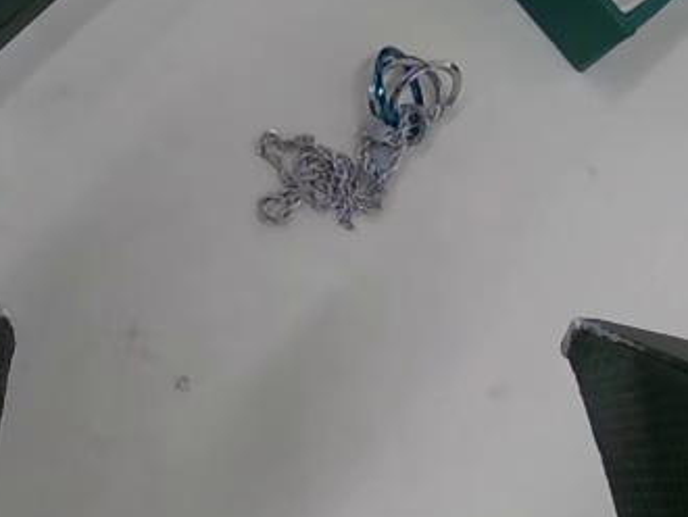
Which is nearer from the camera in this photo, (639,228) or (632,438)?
(632,438)

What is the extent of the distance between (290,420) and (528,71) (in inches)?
4.34

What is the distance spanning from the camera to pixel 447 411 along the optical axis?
201 millimetres

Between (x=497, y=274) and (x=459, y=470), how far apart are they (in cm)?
4.9

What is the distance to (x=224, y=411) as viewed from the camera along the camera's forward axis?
0.613 ft

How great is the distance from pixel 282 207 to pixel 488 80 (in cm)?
6.5

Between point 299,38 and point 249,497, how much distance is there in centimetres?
11.3

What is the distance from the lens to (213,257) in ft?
0.63

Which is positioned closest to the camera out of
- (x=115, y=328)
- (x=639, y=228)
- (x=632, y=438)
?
(x=632, y=438)

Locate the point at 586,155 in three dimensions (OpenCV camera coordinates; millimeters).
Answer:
(62, -27, 222)

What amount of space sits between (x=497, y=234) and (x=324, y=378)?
5.8cm

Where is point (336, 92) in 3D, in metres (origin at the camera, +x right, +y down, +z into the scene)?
(-0.002, -0.041, 0.206)

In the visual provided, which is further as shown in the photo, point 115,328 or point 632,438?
point 115,328

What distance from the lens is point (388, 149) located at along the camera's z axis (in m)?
0.20

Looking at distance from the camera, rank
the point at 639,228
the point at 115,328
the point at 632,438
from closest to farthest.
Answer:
1. the point at 632,438
2. the point at 115,328
3. the point at 639,228

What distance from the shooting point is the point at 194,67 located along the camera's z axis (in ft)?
0.65

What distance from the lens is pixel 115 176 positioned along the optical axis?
189 mm

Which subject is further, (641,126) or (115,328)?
(641,126)

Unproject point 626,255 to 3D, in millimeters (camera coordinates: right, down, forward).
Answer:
(72, -1, 220)

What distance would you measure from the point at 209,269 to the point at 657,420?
0.12 m

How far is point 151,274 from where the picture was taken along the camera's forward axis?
187 mm

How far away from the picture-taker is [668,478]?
8.8 cm

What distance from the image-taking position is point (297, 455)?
0.623 feet
